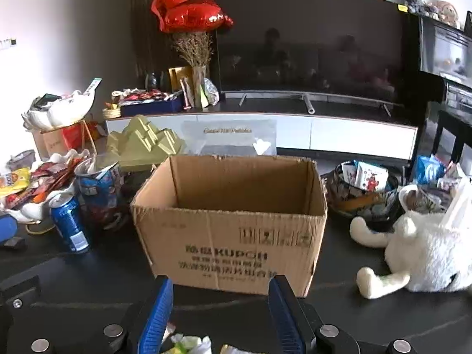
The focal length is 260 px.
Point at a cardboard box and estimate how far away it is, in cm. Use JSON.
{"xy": [217, 223], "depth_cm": 28.7}
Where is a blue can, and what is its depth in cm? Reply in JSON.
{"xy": [64, 209], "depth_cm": 40.2}
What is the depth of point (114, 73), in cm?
280.3
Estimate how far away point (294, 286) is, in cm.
33.1
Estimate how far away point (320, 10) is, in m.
1.090
